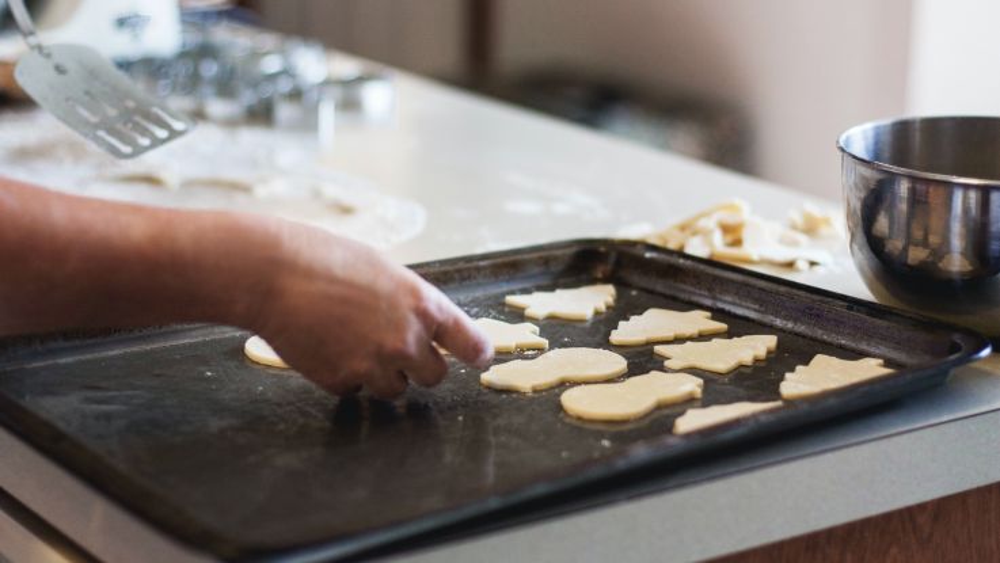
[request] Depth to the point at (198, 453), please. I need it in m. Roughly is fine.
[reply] 1.06 m
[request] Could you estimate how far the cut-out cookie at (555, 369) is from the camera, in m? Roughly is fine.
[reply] 1.19 m
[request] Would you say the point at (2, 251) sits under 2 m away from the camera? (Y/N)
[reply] Y
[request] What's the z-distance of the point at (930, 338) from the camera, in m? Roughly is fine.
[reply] 1.20 m
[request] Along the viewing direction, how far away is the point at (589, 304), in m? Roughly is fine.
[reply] 1.31 m
